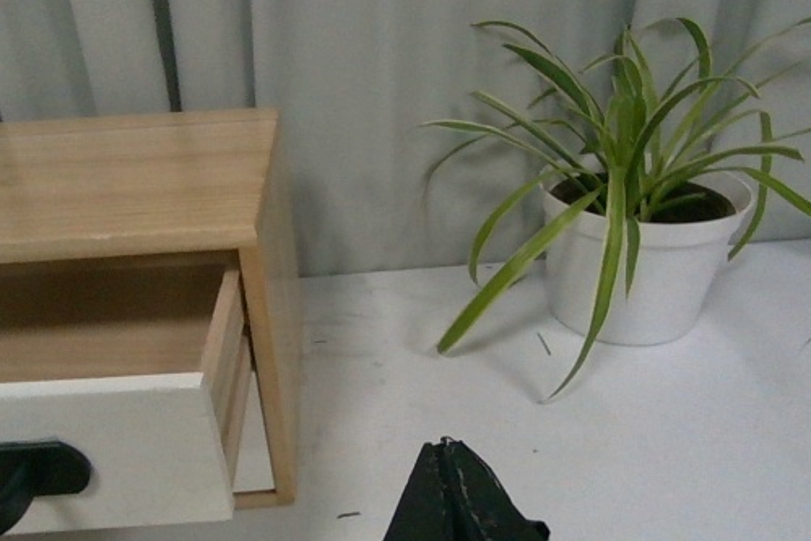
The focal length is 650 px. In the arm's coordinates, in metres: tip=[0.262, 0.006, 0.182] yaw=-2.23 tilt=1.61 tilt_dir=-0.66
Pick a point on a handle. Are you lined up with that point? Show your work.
Handle: at (7, 475)
Where the gripper would land if lowered vertically: below the picture
Error right in the picture ~ -0.152 m
Error up in the picture ~ 0.114 m
Picture right, in the arm's axes = (cos(yaw), sin(yaw)) = (cos(-2.23), sin(-2.23)) = (-0.612, -0.790)
Picture up, in the arm's axes = (-sin(yaw), cos(yaw)) = (0.790, -0.612)
Move = error right * picture right + error up * picture up = -0.152 * (-0.612, -0.790) + 0.114 * (0.790, -0.612) = (0.183, 0.050) m
New position = tip + move = (0.262, 0.006) + (0.183, 0.050) = (0.445, 0.056) m
Length of the move = sqrt(0.183**2 + 0.050**2) = 0.190 m
Lined up (within 0.02 m)? 0.190 >= 0.02, so no
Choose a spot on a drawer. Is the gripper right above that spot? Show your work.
Drawer: at (119, 356)
Where the gripper would land if lowered vertically: below the picture
Error right in the picture ~ -0.156 m
Error up in the picture ~ 0.244 m
Picture right, in the arm's axes = (cos(yaw), sin(yaw)) = (cos(-2.23), sin(-2.23)) = (-0.612, -0.790)
Picture up, in the arm's axes = (-sin(yaw), cos(yaw)) = (0.790, -0.612)
Move = error right * picture right + error up * picture up = -0.156 * (-0.612, -0.790) + 0.244 * (0.790, -0.612) = (0.288, -0.026) m
New position = tip + move = (0.262, 0.006) + (0.288, -0.026) = (0.550, -0.020) m
Length of the move = sqrt(0.288**2 + (-0.026)**2) = 0.289 m
Lined up (within 0.02 m)? 0.289 >= 0.02, so no
